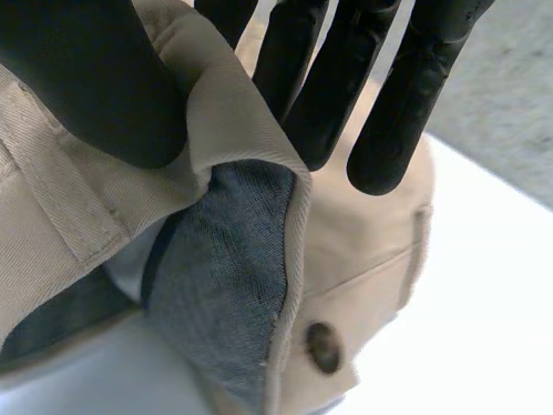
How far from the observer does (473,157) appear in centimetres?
68.1

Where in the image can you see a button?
(323, 346)

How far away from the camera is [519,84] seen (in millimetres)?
629

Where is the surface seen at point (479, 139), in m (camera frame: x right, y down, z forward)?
(0.302, -0.103, 0.671)

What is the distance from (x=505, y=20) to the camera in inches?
24.26

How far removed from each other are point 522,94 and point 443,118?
107 millimetres

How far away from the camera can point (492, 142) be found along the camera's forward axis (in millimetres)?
663

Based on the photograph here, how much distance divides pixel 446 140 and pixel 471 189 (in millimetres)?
135

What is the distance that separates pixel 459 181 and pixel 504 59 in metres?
0.20

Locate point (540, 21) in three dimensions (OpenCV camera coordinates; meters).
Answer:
(0.354, -0.251, 0.598)

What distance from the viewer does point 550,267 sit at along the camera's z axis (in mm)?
518

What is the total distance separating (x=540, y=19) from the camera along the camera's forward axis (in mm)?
598

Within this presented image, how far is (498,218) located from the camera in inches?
21.81

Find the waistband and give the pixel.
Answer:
(225,119)

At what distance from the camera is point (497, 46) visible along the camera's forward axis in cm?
62.9
